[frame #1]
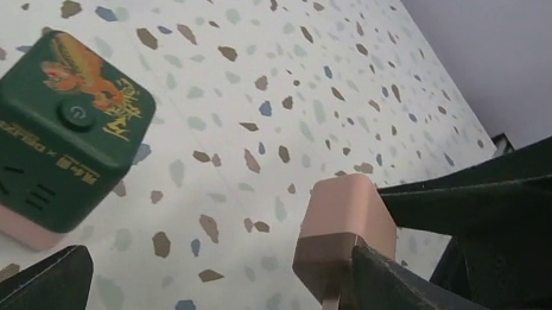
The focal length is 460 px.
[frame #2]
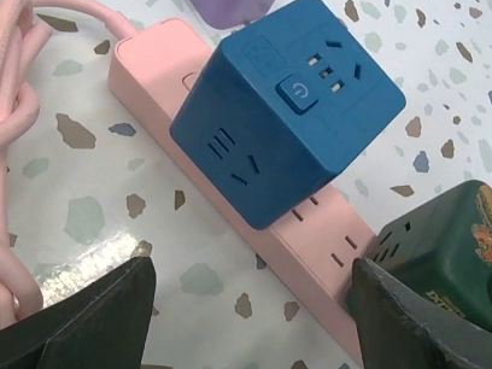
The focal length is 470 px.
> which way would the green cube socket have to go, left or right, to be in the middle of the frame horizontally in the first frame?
Right.
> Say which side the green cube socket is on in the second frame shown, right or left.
Right.
